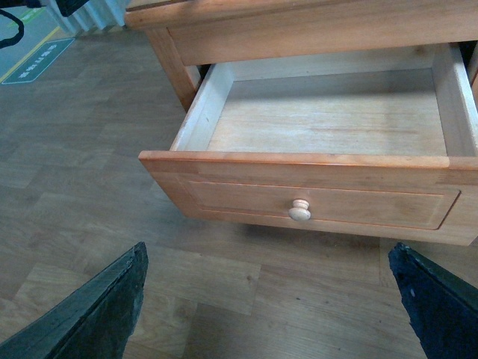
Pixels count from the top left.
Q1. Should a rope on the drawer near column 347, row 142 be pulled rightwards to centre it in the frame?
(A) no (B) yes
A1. (A) no

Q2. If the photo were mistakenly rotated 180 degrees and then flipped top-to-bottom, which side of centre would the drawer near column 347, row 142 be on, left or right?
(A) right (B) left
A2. (B) left

